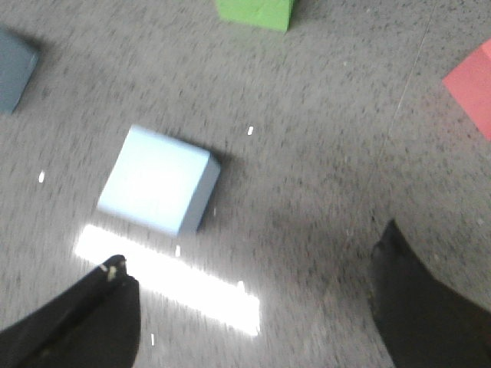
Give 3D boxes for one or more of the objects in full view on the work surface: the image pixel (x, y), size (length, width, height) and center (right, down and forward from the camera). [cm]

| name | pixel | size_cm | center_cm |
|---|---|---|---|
| light blue cube | [157, 182] | [6.1, 6.0, 6.1] | [-5.7, 0.2, 28.0] |

